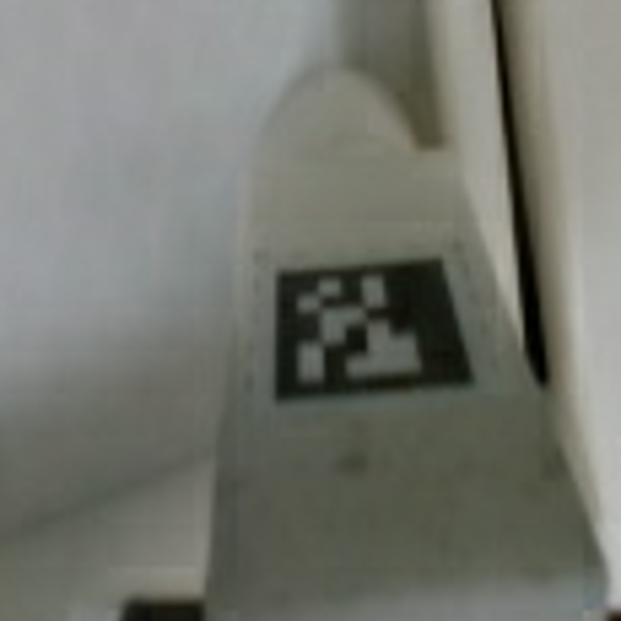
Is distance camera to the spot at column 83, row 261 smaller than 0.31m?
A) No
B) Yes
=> B)
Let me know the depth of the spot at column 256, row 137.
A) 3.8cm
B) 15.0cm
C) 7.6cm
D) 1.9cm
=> B)
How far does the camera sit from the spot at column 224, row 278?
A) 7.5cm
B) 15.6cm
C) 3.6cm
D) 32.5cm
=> B)
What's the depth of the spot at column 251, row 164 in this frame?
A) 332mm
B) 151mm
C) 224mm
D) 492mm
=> B)
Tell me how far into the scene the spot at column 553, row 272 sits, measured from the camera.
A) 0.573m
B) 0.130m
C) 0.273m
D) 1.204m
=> B)
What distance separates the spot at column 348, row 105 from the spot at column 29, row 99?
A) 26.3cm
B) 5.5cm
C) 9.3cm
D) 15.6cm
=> B)
